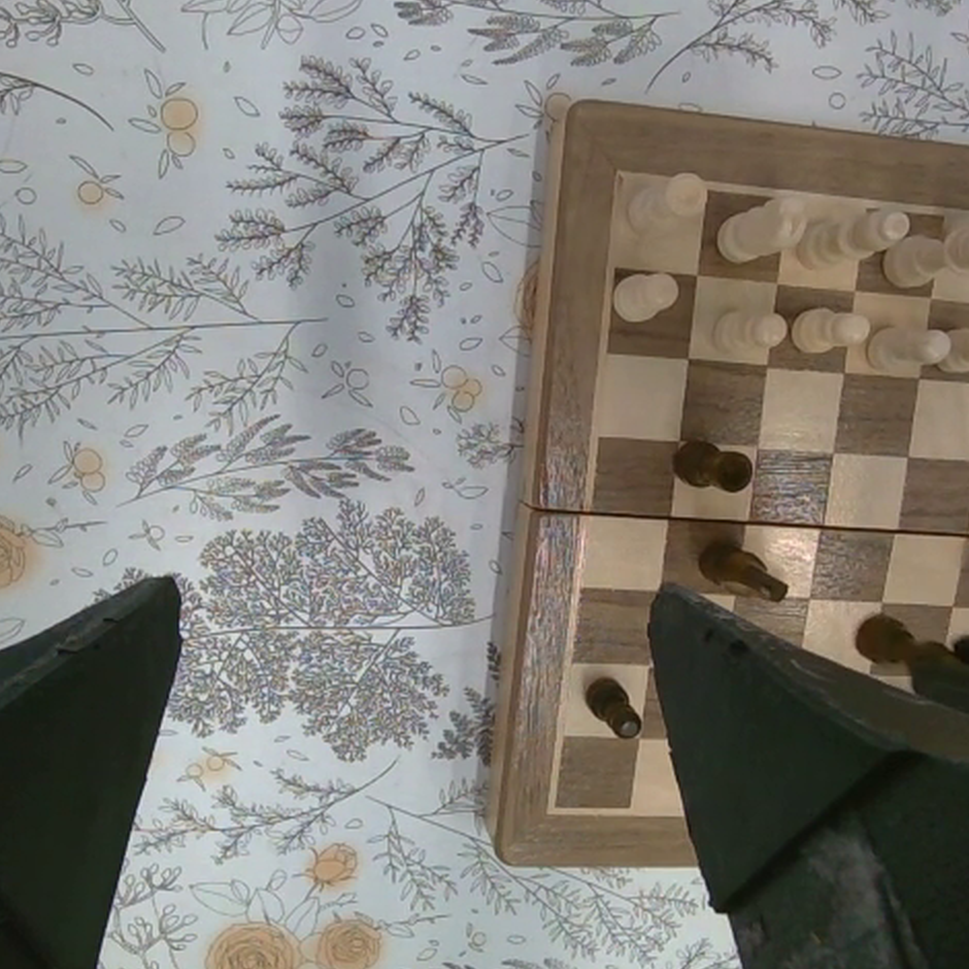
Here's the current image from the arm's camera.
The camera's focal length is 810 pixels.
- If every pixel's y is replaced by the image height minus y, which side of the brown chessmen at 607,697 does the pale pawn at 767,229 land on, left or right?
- right
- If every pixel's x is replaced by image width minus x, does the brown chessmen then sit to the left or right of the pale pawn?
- right
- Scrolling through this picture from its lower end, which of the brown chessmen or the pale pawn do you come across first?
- the brown chessmen
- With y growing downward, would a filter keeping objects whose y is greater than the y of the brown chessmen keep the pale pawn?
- no
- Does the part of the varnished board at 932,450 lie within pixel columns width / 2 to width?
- yes
